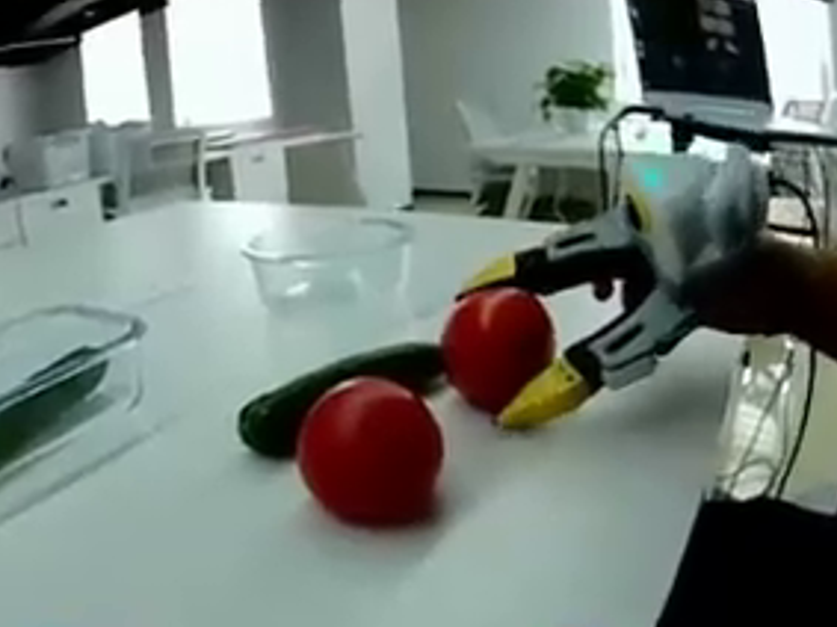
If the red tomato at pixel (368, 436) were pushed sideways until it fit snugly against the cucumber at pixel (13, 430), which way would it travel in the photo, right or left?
left
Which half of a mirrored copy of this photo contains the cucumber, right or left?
right
